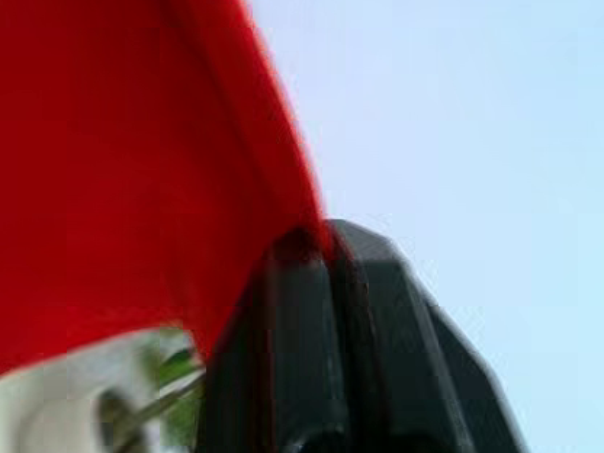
viewer distance to point (208, 376) = 7cm
straight-line distance point (262, 203) to point (389, 339) = 3cm
point (257, 100) distance from point (208, 376) = 3cm
measured depth of point (257, 100) = 7cm
which nearer point (389, 339) vs point (6, 445) = Point (389, 339)
depth at point (16, 417) = 45cm
